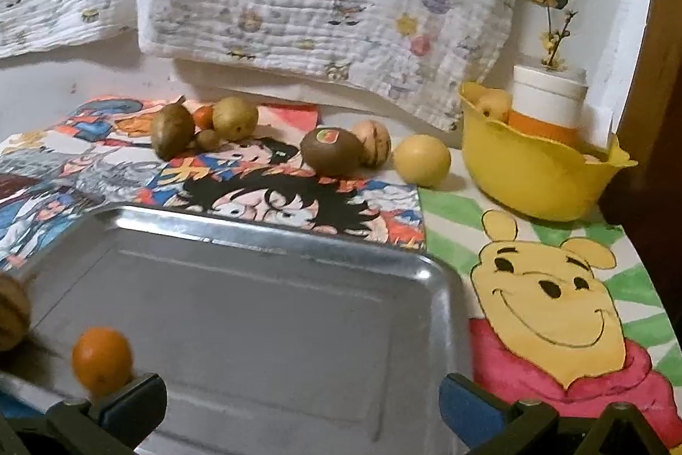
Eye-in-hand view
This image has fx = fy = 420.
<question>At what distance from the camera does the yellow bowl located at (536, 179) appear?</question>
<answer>Looks like 36 cm.</answer>
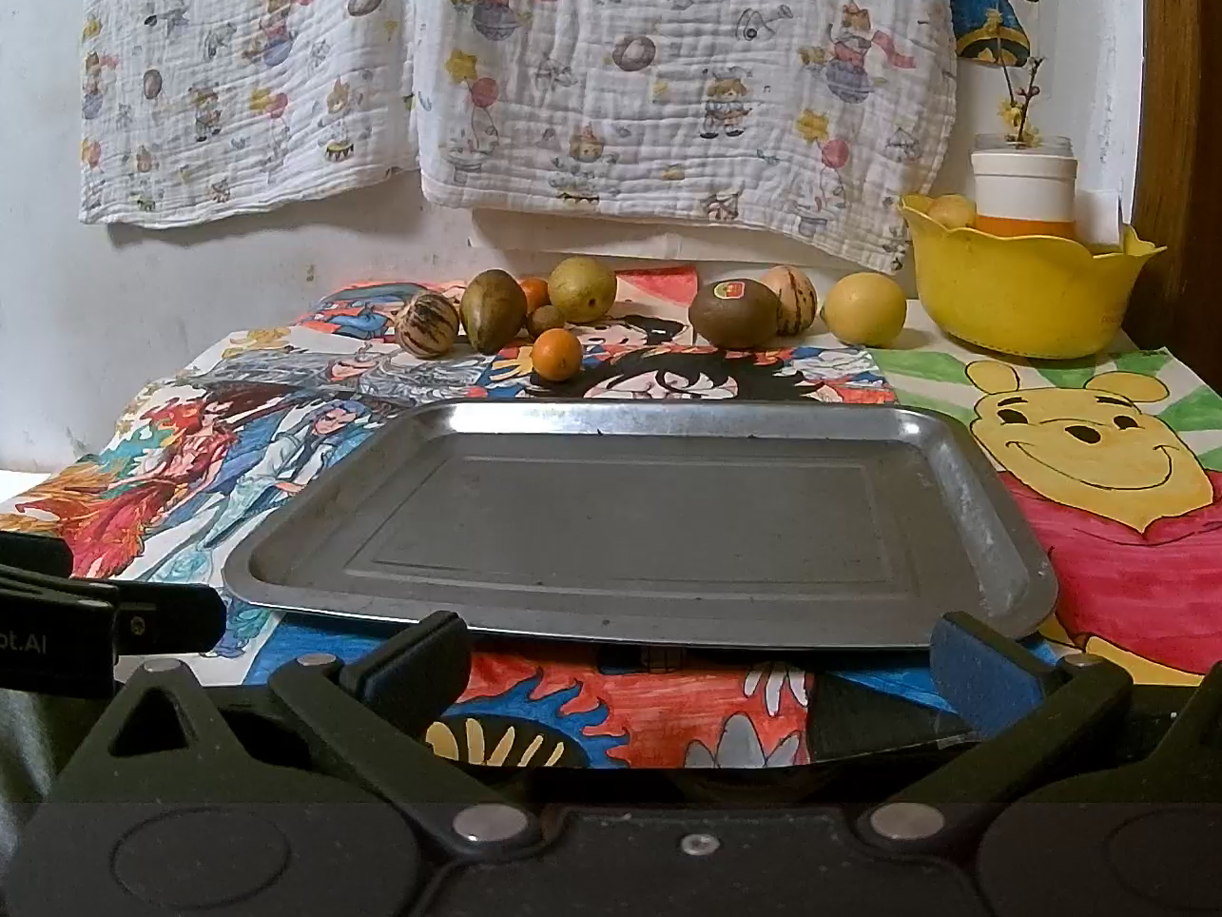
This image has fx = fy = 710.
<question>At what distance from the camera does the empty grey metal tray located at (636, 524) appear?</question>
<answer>Looks like 30 cm.</answer>
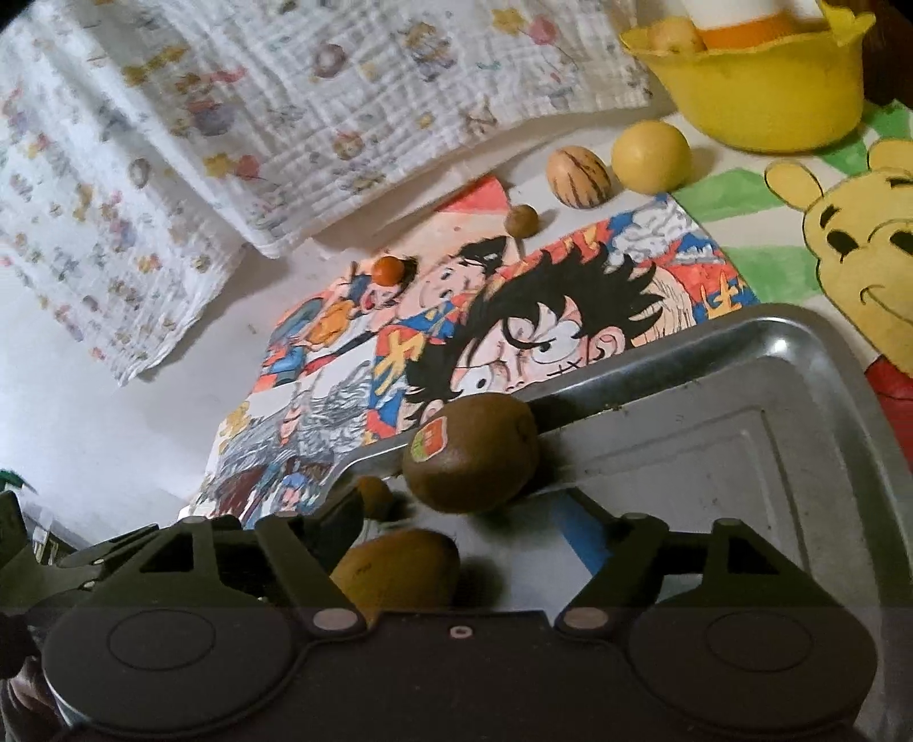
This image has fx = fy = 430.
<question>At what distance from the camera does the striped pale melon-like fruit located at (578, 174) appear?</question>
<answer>Looks like 28 cm.</answer>
